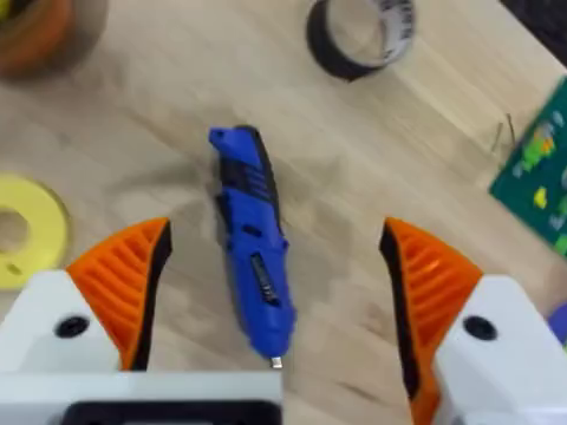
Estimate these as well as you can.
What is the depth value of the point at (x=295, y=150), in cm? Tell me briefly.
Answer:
Somewhere near 40.9 centimeters.
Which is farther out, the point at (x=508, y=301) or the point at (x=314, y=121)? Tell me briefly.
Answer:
The point at (x=314, y=121) is the more distant one.
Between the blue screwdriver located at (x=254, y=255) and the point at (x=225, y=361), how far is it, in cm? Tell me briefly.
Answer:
About 11.9 centimeters apart.
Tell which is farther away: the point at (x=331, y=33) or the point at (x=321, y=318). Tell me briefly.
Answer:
The farther one is the point at (x=321, y=318).
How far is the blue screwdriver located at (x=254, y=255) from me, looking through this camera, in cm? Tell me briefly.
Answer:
Looks like 36.3 centimeters.
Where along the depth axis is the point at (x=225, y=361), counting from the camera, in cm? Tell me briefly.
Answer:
I'd estimate 40.9 centimeters.
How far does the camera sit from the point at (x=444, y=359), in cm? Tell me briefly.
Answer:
Approximately 11.2 centimeters.
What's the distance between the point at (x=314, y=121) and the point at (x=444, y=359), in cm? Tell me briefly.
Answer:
Roughly 32.4 centimeters.
